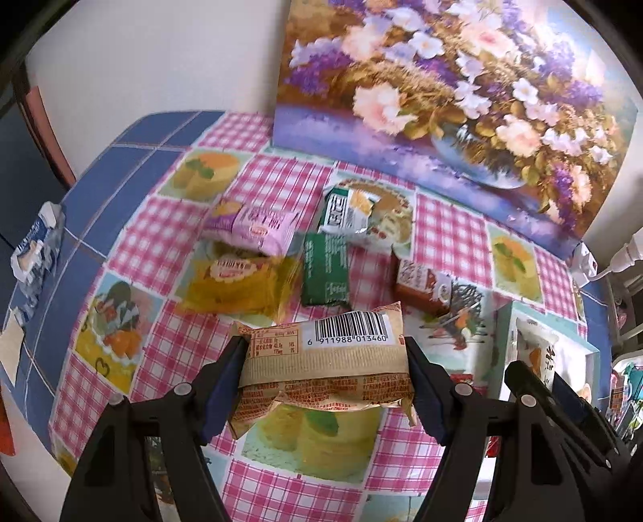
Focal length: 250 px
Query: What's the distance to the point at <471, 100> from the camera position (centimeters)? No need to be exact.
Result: The camera is 22 cm from the point at <471, 100>.
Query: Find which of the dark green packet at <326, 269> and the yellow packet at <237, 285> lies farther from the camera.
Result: I think the dark green packet.
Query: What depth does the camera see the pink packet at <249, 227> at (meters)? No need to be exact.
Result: I'd estimate 0.24 m.
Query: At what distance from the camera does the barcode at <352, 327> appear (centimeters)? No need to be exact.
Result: It's 10 cm away.
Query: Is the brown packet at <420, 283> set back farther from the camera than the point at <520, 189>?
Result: no
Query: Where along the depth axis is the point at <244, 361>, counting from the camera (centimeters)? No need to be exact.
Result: I'd say 10 cm.
